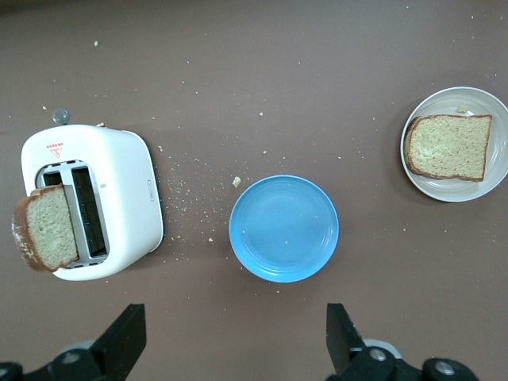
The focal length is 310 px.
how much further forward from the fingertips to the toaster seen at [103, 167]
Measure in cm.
26.4 centimetres
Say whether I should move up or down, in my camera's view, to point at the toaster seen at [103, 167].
up
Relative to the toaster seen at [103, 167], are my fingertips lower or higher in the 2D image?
lower
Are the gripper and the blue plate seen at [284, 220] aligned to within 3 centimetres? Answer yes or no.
no
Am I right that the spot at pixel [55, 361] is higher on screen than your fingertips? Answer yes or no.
no
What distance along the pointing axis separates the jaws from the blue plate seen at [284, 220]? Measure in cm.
40.7 centimetres
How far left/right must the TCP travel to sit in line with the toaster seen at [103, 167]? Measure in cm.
20.1 centimetres to the left
